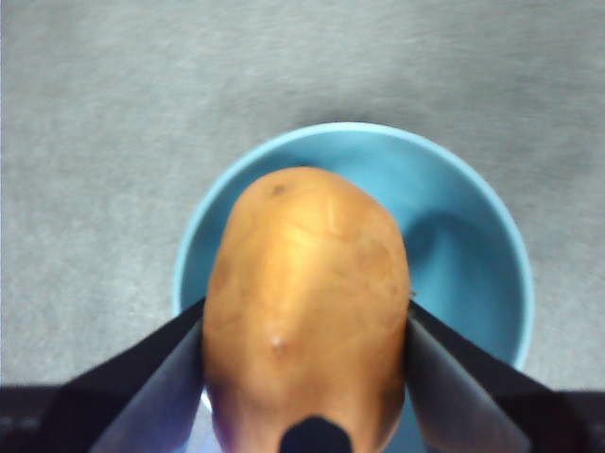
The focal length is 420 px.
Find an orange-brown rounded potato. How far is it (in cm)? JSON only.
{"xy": [305, 311], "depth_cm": 8.3}
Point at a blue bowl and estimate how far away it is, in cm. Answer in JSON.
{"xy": [467, 255], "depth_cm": 16.8}
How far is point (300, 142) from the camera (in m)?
0.151
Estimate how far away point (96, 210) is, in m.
0.204
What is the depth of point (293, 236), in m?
0.089
